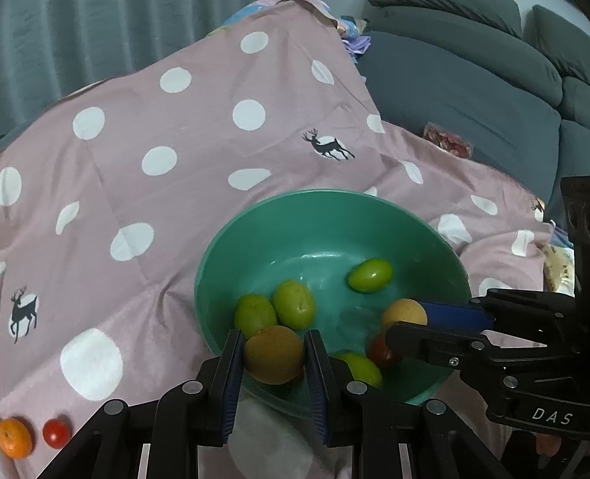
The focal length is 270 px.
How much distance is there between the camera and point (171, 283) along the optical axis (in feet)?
0.734

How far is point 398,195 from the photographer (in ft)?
1.360

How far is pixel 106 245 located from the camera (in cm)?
29.8

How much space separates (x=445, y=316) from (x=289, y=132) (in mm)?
477

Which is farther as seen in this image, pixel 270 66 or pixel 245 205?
pixel 270 66

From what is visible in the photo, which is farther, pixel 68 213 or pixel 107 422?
pixel 68 213

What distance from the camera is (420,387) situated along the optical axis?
0.134m

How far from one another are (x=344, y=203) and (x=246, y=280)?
0.121 meters

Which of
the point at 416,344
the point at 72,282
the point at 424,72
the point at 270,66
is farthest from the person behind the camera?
the point at 424,72

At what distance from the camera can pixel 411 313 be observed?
0.133 metres

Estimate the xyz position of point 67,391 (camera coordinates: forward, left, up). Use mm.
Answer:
(149, 214, -138)

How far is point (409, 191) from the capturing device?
1.443 feet

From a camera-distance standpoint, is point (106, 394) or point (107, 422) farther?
point (106, 394)

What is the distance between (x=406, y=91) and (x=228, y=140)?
1.534 ft

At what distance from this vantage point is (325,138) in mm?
528

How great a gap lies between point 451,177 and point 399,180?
19.8 cm

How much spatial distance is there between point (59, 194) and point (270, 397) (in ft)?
1.656

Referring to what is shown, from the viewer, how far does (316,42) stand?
49.3 centimetres

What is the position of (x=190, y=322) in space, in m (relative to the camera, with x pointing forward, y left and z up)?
(0.197, 0.085, -0.066)

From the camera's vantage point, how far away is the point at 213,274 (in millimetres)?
195

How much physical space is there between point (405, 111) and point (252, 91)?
364mm

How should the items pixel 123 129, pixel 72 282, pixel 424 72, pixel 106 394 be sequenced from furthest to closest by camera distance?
pixel 424 72, pixel 123 129, pixel 72 282, pixel 106 394

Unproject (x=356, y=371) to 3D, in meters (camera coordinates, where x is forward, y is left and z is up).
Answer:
(0.169, -0.045, -0.092)
